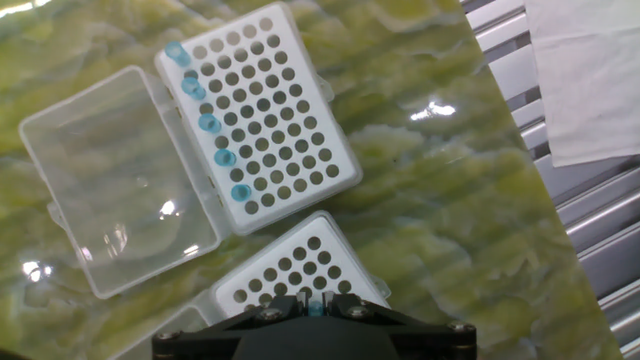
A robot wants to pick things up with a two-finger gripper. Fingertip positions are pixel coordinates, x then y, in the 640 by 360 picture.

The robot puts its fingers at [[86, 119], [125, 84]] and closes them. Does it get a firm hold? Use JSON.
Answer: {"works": false, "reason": "misses"}

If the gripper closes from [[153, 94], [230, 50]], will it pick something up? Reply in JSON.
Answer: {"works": false, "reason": "slips"}

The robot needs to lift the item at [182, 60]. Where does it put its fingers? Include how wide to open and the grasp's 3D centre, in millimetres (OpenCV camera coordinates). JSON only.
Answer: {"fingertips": [[157, 71], [198, 34]], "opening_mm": 32, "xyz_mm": [-83, -70, 259]}

